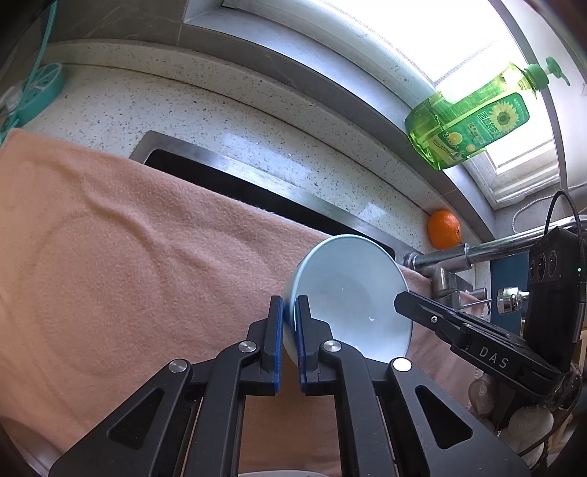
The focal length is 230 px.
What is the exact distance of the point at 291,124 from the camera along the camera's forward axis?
0.278 meters

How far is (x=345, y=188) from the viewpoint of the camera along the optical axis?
0.959 ft

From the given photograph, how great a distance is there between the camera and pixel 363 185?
1.021 ft

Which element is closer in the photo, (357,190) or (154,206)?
(154,206)

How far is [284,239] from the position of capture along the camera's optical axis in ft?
0.628

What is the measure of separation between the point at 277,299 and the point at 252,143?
0.651ft

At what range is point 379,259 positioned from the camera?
0.558 feet

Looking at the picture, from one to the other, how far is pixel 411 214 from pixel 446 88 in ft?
0.735

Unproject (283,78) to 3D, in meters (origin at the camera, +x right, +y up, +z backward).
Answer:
(-0.007, 0.200, -0.221)

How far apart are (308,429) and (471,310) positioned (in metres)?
0.392

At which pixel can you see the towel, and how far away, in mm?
(128, 239), 135 mm

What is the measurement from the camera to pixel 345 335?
0.160 meters

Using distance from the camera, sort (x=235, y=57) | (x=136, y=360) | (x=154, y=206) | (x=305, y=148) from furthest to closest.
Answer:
(x=305, y=148)
(x=235, y=57)
(x=154, y=206)
(x=136, y=360)

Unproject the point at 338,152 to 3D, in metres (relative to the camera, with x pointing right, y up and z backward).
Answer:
(0.071, 0.133, -0.306)

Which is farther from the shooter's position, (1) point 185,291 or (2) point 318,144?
(2) point 318,144

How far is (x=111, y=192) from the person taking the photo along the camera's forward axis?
0.134 m

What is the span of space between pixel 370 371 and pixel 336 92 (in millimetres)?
281

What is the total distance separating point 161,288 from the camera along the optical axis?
139 millimetres
